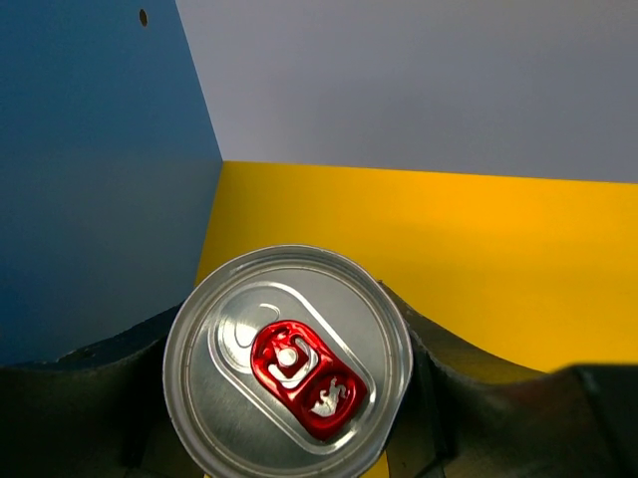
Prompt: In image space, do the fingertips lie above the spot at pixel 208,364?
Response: yes

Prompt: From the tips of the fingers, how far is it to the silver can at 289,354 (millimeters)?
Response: 72

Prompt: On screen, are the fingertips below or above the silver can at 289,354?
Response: above

